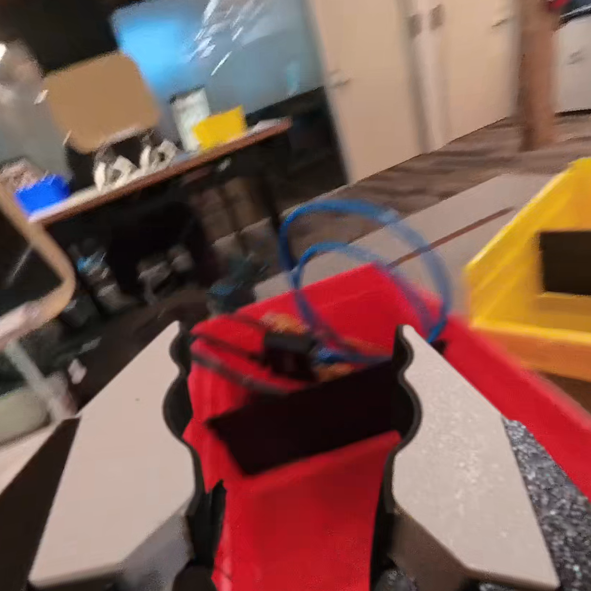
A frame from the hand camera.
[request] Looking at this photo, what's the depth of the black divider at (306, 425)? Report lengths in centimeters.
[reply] The range from the camera to the black divider at (306, 425) is 31.1 cm.
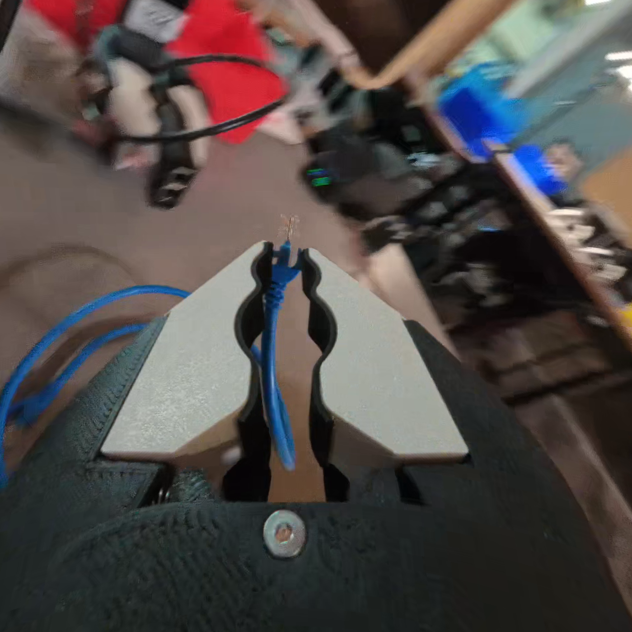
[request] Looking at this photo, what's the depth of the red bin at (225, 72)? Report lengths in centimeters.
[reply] The range from the camera to the red bin at (225, 72) is 40.2 cm.
